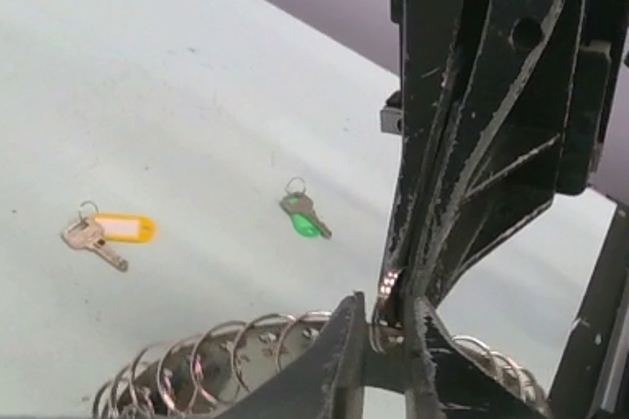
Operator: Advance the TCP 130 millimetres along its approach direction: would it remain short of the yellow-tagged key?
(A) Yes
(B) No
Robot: A
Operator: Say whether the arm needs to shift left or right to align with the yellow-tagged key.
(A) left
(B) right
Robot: A
